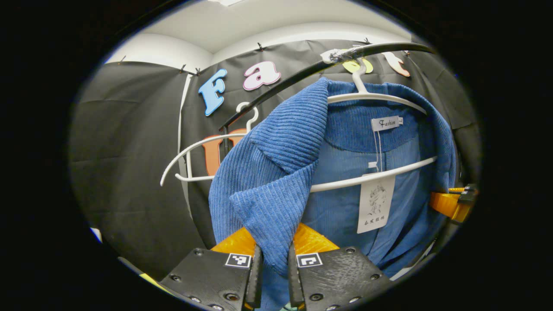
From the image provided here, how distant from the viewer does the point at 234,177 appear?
120 mm

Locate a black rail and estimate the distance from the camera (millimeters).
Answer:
[302,71], 160 millimeters

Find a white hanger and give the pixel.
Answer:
[380,98]

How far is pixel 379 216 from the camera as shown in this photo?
12.1 centimetres

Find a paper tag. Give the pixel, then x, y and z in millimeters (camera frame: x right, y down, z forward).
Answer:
[375,203], at (114, 59, 121)

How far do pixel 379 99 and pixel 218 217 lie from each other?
0.218m

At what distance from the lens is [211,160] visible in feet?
2.225

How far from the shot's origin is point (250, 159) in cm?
11.9

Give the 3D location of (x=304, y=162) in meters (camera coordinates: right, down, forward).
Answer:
(0.022, 0.004, 0.106)

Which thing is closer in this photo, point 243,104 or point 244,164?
point 244,164

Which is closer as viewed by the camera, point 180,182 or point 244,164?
point 244,164

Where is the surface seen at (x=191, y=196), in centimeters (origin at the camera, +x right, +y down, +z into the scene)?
(-51.8, 26.6, 69.9)

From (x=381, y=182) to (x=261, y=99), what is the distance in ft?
0.837

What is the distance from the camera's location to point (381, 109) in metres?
0.107

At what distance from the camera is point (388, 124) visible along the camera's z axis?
0.106 m

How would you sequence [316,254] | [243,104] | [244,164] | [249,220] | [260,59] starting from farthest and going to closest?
[260,59] > [243,104] > [244,164] > [249,220] > [316,254]

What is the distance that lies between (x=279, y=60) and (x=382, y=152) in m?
0.799

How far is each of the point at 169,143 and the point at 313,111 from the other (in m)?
0.835

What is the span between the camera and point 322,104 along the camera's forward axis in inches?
4.08

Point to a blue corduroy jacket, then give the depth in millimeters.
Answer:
[281,172], 110 millimeters

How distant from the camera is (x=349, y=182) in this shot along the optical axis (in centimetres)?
11.4
